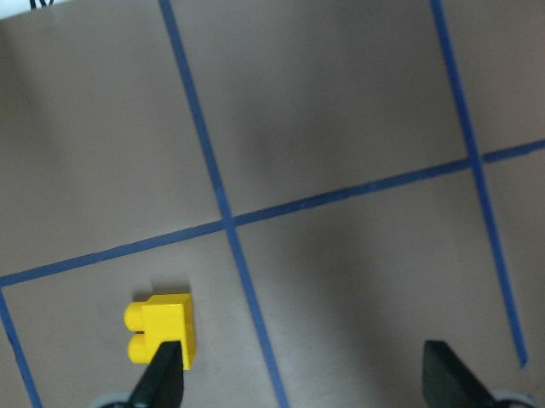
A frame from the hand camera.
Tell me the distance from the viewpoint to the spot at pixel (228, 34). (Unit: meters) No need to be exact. Estimated at 0.36m.
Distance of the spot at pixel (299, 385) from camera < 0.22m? No.
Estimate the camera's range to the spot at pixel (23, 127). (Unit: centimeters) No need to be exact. The spot at pixel (23, 127) sits about 37cm away.
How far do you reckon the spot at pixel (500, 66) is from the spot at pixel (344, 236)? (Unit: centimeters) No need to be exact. Around 21cm.
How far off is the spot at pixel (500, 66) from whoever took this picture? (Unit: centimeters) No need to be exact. Looks like 36cm.
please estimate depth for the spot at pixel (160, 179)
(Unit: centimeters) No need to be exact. Maybe 37cm.
